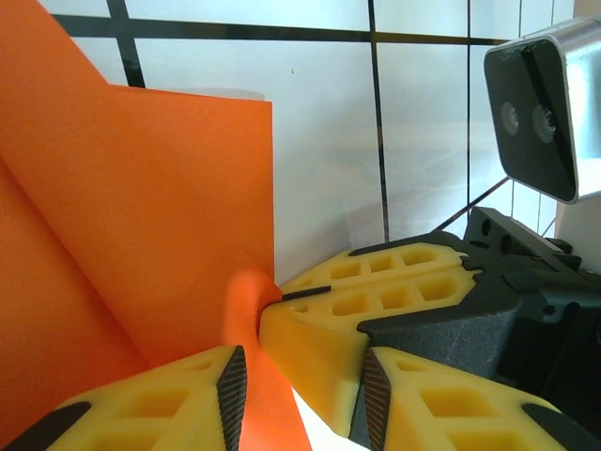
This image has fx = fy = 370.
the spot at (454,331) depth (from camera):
88 mm
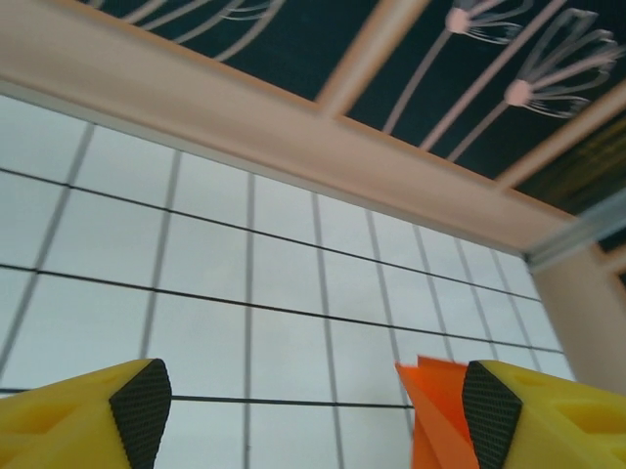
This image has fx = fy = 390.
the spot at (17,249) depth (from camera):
340 mm
